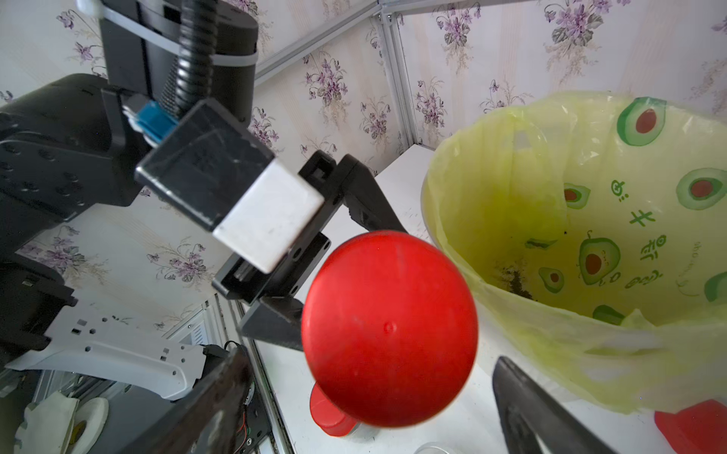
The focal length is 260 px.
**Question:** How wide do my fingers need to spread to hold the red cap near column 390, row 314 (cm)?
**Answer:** I'd estimate 6.4 centimeters.

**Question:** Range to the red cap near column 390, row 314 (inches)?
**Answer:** Somewhere near 3.6 inches.

